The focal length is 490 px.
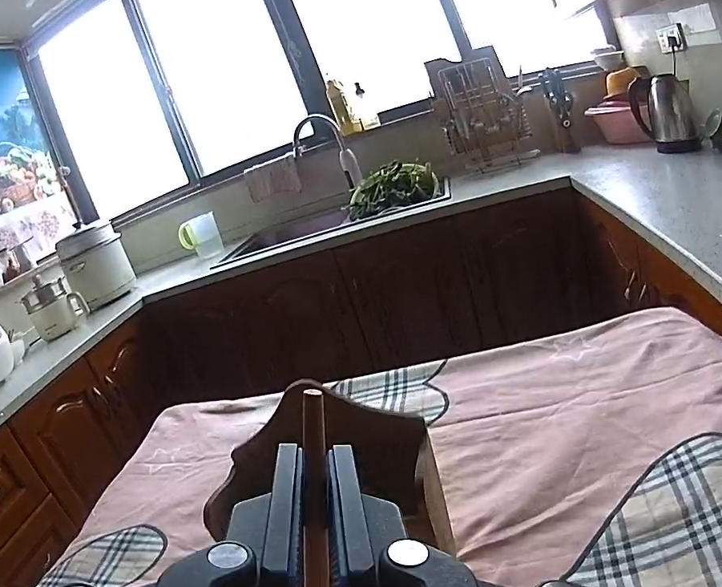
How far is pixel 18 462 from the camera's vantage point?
95.8 centimetres

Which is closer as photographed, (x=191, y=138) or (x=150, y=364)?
(x=150, y=364)

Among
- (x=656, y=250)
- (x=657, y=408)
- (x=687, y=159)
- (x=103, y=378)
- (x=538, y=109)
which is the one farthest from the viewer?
(x=538, y=109)

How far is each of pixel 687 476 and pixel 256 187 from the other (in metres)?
1.873

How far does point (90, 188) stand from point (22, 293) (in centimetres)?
91.4

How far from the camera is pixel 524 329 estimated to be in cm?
142.7

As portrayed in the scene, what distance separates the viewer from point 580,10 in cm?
130.0

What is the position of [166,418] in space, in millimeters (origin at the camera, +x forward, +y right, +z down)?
(727, -309, 198)

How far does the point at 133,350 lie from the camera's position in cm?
149.7

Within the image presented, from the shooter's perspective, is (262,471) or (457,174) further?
(457,174)

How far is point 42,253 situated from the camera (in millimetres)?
1942

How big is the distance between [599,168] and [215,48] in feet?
5.569

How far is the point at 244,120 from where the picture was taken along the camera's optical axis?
6.874ft

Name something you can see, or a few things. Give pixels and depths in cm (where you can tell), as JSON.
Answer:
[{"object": "utensil holder", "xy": [401, 446], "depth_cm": 31.0}, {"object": "lighter reddish-brown chopstick", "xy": [315, 582]}]

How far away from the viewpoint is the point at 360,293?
4.823 feet

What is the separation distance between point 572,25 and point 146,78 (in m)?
1.932

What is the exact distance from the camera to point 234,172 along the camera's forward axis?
212.2 cm

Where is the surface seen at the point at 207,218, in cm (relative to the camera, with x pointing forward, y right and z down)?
(185.6, -59.3, -30.0)
